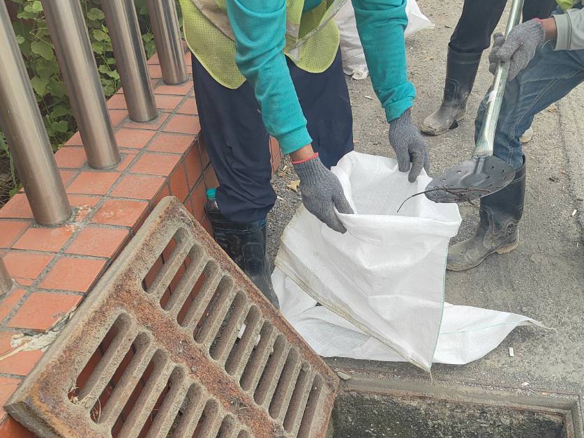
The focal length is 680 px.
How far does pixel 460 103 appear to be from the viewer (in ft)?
11.6

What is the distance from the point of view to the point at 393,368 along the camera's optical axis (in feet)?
7.47

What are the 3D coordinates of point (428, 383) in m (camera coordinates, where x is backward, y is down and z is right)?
(-2.19, 0.54, 0.44)

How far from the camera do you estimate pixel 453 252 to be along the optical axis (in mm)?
2733

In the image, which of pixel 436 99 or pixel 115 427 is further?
pixel 436 99

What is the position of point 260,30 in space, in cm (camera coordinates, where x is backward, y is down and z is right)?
(-183, -49, -8)

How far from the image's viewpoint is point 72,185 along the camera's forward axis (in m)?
2.15

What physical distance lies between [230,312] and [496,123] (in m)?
1.25

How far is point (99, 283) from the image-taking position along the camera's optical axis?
68.1 inches

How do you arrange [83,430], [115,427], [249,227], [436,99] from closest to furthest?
[83,430] < [115,427] < [249,227] < [436,99]

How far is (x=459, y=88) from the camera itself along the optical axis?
138 inches

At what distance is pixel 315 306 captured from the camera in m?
2.41

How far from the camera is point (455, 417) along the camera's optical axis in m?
2.17

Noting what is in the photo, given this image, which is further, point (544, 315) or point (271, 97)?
point (544, 315)

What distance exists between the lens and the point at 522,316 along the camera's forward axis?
234 centimetres

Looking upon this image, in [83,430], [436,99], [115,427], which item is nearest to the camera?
[83,430]

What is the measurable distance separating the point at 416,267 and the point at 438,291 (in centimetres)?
10

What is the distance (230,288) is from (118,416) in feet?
1.69

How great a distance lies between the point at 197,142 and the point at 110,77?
34.2 inches

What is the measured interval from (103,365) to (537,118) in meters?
2.86

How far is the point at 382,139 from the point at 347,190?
1.25 meters

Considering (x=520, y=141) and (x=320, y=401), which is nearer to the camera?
(x=320, y=401)

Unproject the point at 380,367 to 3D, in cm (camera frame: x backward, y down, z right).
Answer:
(-229, 50, 30)
